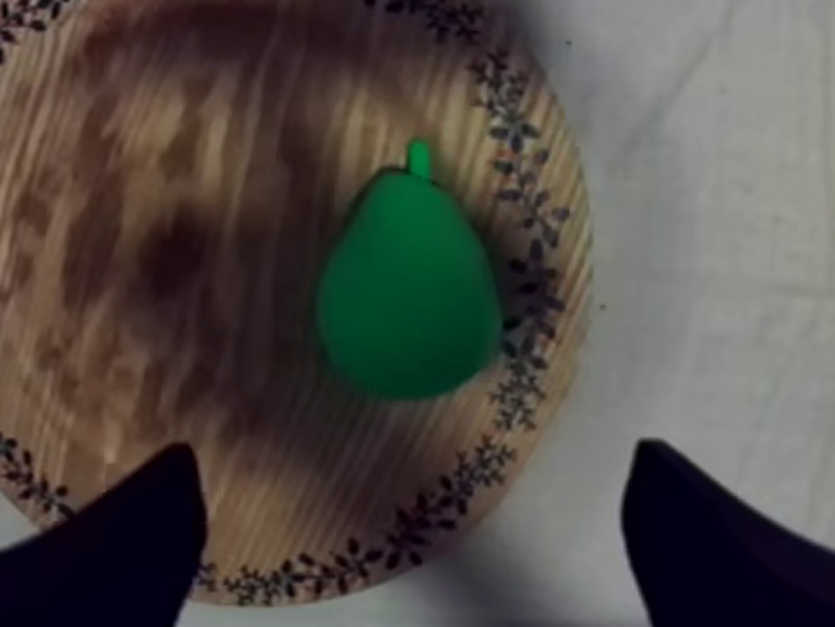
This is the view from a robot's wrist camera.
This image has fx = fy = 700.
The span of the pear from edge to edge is 61 millimetres.
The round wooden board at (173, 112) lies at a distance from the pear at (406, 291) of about 124 millimetres.
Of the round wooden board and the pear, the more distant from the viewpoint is the round wooden board.
